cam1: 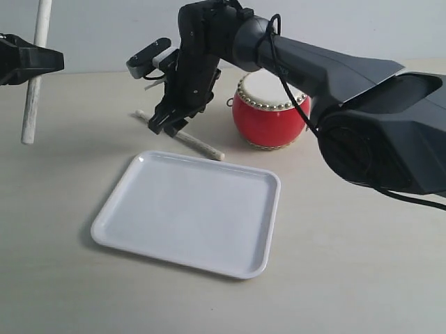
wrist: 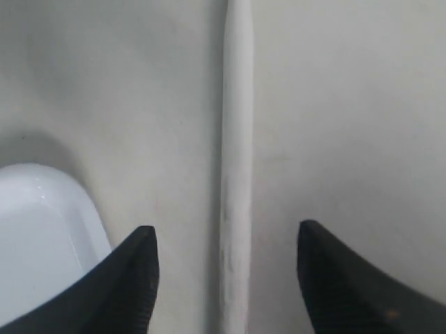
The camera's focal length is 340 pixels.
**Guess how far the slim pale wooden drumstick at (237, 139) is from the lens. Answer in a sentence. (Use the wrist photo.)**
Relative to the camera, the slim pale wooden drumstick at (237, 139) sits at a depth of 6.9 in.

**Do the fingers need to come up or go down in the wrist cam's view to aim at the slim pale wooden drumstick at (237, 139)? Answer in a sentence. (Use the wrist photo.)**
The gripper, to aim squarely at the slim pale wooden drumstick at (237, 139), must move in the image up.

